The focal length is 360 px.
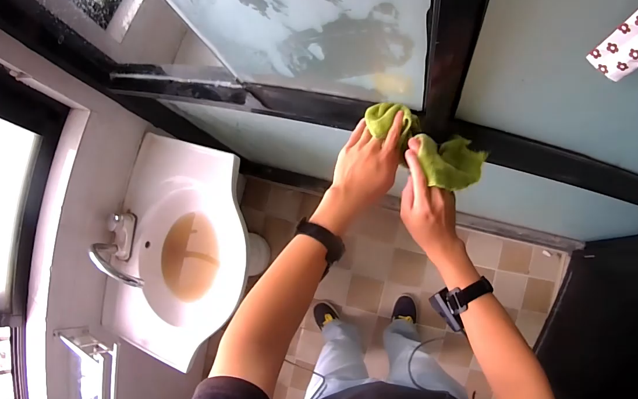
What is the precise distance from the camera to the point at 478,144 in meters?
0.53

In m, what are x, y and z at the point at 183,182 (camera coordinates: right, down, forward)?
(-0.379, -0.045, 0.947)

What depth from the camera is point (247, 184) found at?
1.65 metres

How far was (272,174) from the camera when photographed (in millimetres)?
1557

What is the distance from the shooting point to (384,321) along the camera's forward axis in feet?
4.60

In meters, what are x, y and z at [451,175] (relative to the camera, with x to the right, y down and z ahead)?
(0.179, -0.033, 0.463)

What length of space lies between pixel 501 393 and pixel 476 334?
9.2 cm

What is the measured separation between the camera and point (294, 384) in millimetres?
1466

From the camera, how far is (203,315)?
93.3 centimetres

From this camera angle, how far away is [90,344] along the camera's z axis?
803mm

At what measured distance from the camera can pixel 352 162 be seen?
519mm

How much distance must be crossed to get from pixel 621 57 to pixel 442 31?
7.13 inches

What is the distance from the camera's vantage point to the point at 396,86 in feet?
1.62

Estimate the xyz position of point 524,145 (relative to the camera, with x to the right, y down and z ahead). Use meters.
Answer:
(0.323, -0.087, 0.496)
